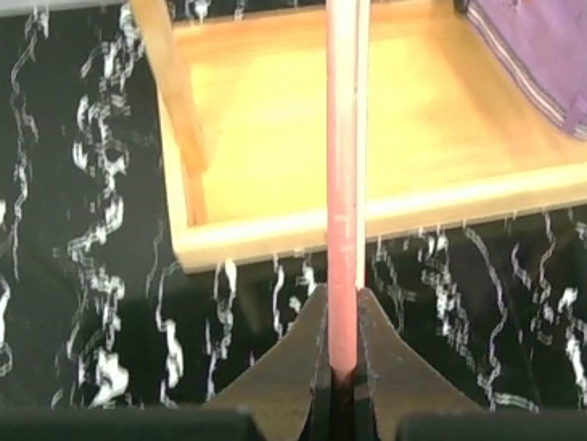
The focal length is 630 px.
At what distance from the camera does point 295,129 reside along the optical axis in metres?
0.626

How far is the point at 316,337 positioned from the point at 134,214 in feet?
1.683

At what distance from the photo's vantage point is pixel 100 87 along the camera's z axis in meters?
0.662

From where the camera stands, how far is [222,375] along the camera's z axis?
20.99 inches

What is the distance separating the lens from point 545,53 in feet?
1.575

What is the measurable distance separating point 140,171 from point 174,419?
60.2cm

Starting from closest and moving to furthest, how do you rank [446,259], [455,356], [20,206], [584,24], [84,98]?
[584,24]
[455,356]
[446,259]
[20,206]
[84,98]

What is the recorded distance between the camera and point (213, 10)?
2.301ft

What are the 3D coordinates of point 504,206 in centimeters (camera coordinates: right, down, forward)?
(19.6, -1.3, 56.8)

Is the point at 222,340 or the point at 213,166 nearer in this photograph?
the point at 222,340

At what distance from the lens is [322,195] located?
59.3cm

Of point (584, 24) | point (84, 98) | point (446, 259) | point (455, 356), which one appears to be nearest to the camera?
point (584, 24)

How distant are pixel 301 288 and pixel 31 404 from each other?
0.786 ft

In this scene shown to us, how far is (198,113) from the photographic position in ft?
2.088

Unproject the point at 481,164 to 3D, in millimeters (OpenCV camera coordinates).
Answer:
(185, -55, 602)

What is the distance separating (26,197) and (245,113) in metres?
0.219

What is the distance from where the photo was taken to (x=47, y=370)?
21.32 inches

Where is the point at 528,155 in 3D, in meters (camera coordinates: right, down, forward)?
(0.234, -0.065, 0.605)

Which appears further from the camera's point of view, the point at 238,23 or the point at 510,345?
the point at 238,23

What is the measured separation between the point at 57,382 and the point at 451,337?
1.094 feet

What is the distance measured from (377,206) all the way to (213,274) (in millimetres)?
159

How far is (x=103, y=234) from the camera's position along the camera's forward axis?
59.2 centimetres

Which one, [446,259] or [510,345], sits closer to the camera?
[510,345]
